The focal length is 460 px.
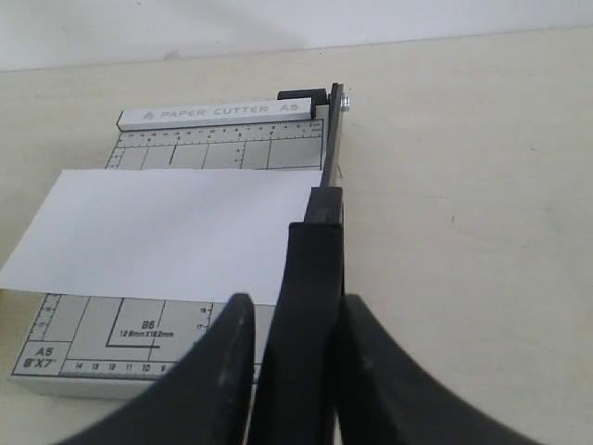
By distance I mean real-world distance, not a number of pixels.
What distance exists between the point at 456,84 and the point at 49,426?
40.4 centimetres

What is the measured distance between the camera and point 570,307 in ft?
0.894

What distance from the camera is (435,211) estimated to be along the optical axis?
0.331 metres

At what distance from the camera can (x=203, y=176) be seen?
33.9 cm

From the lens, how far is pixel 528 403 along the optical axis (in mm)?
244

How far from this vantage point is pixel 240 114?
365 mm

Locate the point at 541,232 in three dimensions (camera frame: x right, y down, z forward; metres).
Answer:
(0.164, 0.019, 0.307)

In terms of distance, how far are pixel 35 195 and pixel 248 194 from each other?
0.712 feet

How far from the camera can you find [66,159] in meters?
0.434

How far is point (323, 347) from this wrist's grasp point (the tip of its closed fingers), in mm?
20

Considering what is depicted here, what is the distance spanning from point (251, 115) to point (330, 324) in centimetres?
27.7

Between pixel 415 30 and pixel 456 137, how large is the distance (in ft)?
0.480

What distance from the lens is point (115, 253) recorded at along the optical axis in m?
0.305

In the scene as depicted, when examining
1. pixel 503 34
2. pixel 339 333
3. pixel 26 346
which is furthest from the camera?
pixel 503 34

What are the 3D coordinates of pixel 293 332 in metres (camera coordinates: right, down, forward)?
(0.000, 0.029, 0.104)

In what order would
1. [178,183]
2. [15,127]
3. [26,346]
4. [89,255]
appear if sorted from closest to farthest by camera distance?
[26,346]
[89,255]
[178,183]
[15,127]

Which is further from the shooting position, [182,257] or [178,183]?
[178,183]

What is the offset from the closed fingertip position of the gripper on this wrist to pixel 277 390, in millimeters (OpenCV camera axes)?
(-3, 6, -27)

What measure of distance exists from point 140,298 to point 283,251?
3.60 inches

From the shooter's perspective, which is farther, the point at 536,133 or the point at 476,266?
the point at 536,133

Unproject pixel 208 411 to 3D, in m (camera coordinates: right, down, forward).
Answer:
(-0.013, 0.030, 0.067)

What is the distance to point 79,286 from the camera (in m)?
0.292

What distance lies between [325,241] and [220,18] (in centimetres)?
40.7

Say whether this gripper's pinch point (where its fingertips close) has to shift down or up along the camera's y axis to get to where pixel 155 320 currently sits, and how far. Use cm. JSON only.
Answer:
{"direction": "down", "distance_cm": 3.7}

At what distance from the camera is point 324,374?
97 millimetres

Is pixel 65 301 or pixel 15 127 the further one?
pixel 15 127

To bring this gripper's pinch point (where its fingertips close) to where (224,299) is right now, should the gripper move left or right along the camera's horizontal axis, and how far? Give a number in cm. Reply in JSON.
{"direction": "left", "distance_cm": 4.1}
